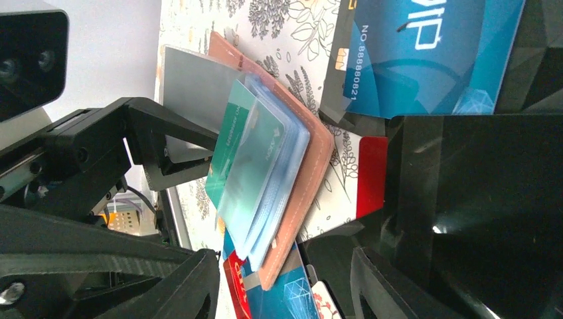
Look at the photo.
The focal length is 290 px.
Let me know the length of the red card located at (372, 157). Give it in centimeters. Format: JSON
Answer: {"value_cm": 2.8}
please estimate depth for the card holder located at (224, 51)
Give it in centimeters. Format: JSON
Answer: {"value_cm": 19.3}
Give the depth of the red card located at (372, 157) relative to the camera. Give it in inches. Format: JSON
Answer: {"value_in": 4.1}
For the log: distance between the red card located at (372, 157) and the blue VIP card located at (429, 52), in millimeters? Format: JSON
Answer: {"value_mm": 38}
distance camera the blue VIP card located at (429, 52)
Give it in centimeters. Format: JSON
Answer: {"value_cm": 8.3}
